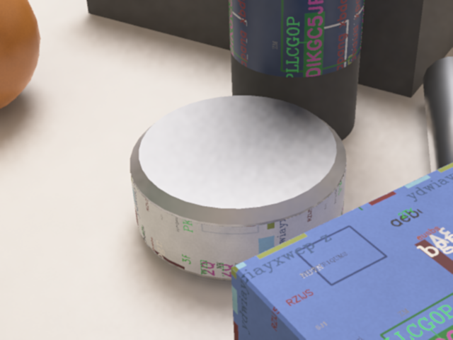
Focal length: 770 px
### How far off is the can at 233,180 from whoever took this picture, in cm? Round it.
Approx. 28 cm.

### What depth does the camera see the surface at 444,0 at, in cm? Round it.
Approx. 39 cm.

### Say the depth of the surface at 358,20. I need it in cm. Round it.
Approx. 33 cm.

